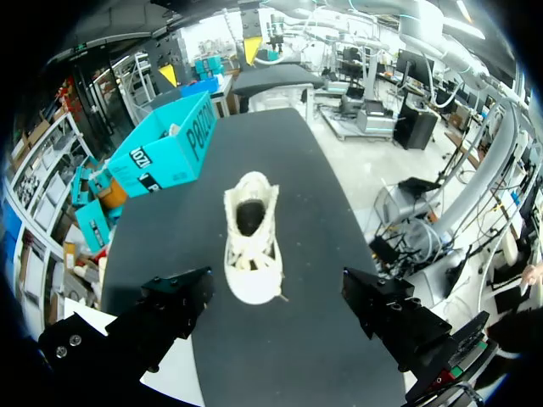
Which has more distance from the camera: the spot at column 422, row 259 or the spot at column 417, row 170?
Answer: The spot at column 417, row 170.
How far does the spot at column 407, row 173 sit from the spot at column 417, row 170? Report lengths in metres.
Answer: 0.24m.
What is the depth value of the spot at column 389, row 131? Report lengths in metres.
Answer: 1.73m.
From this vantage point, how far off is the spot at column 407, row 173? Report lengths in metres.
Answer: 1.51m.
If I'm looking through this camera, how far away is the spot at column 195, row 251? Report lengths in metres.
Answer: 0.34m.
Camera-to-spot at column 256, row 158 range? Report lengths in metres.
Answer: 0.50m.
